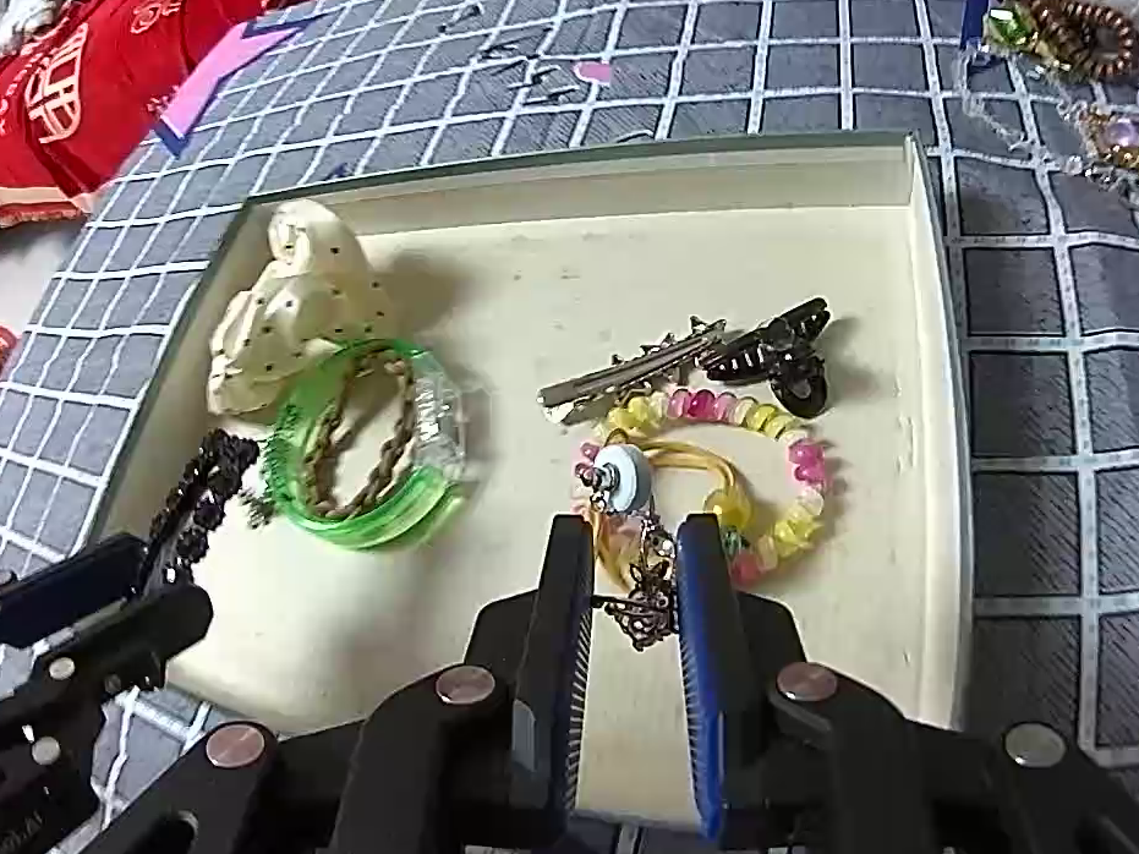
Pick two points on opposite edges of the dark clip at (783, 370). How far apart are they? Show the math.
Actual size: about 3.1 cm
Edges: (759, 326), (808, 417)
Size in pixels = sqrt((808 - 759)^2 + (417 - 326)^2) = 103 px
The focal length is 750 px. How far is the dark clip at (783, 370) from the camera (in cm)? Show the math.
Depth = focal length * actual size / size in pixels = 750 * 3.1 / 103 = 22.6 cm
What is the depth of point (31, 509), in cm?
29.3
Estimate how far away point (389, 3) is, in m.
0.477
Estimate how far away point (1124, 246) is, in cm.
22.4
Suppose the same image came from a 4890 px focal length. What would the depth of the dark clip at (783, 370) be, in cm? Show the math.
Depth = focal length * actual size / size in pixels = 4890 * 3.1 / 103 = 147.2 cm
